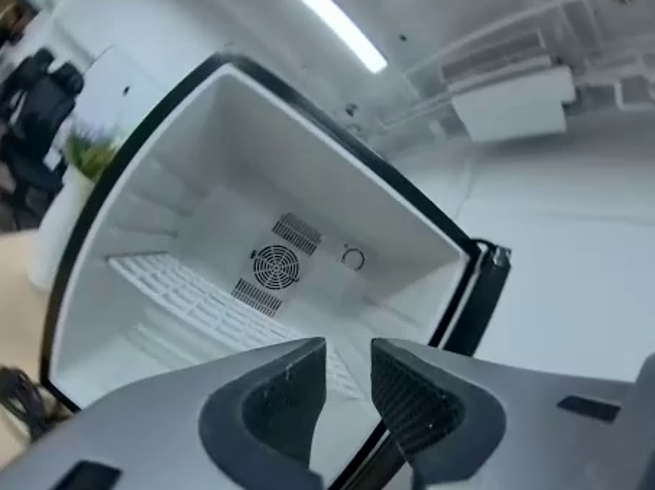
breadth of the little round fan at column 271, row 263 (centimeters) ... 8.1
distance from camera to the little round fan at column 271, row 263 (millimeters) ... 376
